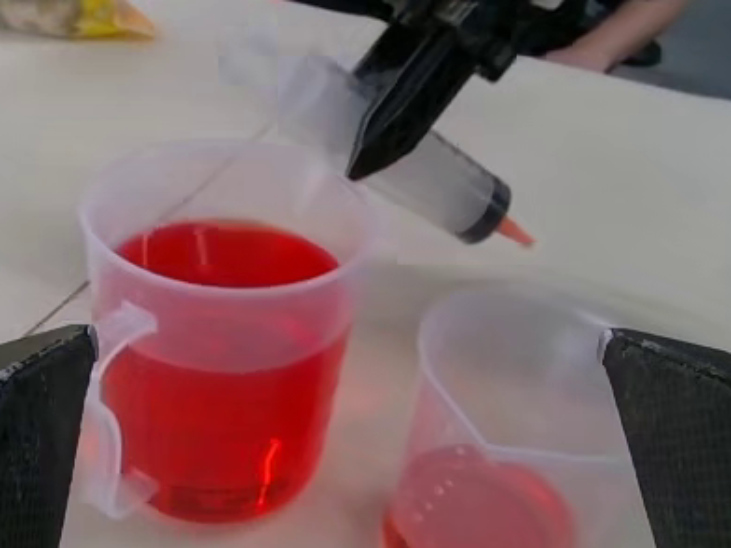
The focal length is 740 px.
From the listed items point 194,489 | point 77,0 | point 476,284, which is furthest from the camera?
point 77,0

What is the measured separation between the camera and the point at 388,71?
30.1 centimetres

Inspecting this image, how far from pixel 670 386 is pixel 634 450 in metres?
0.01

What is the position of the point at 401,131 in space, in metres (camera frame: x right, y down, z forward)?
(0.013, -0.054, 0.283)

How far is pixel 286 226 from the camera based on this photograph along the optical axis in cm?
25.4

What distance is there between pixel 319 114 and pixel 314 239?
0.196 ft

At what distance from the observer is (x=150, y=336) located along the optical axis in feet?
0.64

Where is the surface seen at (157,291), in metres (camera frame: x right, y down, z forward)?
(-0.054, 0.005, 0.186)

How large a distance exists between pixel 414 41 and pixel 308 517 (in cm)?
18.6

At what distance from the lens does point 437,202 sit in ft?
1.05

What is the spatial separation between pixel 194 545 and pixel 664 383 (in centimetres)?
19.2

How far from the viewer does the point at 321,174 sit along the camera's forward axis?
246mm

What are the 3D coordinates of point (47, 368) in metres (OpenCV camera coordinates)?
(-0.035, 0.010, 0.077)

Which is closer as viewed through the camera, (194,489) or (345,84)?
(194,489)

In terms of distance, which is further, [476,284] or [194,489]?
[476,284]

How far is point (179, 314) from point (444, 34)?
15.2cm

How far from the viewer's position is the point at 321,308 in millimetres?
205

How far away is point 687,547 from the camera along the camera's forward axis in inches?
3.34

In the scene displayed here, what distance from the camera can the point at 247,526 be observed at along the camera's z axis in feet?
0.81

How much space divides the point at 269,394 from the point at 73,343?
13.0cm

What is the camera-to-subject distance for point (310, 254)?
0.812ft

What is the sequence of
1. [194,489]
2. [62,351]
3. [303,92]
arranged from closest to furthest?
[62,351], [194,489], [303,92]
